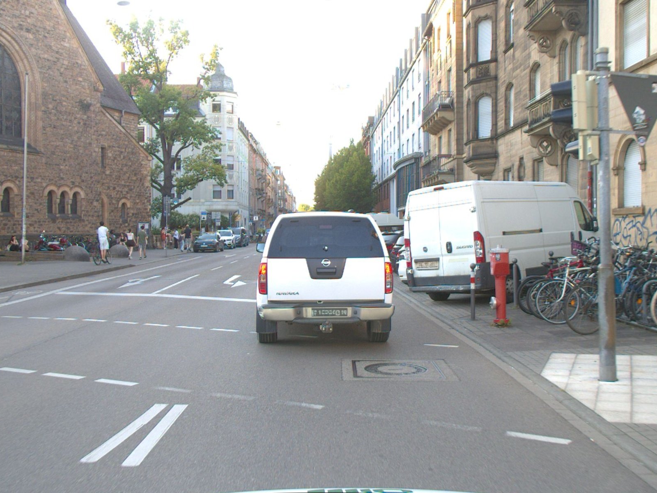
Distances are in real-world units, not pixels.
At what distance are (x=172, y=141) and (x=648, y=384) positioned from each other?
6863cm

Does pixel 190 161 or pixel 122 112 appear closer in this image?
pixel 122 112

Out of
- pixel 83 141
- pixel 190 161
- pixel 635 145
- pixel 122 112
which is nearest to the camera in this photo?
pixel 635 145

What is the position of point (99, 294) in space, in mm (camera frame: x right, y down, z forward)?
(-5856, 1169, 16901)

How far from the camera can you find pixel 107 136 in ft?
155

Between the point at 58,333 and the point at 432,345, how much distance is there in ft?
18.4

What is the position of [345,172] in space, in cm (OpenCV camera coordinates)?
(204, -849, 7983)

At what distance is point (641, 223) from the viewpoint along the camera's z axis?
18056mm

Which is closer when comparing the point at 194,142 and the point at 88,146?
the point at 88,146

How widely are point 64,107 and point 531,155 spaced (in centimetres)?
2993

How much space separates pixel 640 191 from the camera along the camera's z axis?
60.8 ft

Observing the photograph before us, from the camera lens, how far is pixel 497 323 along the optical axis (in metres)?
10.7

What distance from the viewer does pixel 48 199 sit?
135 feet

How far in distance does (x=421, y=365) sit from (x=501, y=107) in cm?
2591

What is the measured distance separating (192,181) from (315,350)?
63.1m

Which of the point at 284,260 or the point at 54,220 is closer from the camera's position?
the point at 284,260

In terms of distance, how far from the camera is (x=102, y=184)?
149 feet

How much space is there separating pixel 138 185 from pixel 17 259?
68.2 ft

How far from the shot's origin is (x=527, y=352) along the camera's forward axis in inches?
325

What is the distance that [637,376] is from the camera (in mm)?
6752

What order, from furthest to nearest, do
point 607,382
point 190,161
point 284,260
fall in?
point 190,161, point 284,260, point 607,382

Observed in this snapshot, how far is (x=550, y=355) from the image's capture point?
8005 mm

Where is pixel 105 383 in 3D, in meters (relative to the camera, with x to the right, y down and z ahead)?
(-2.25, 1.32, 6.69)
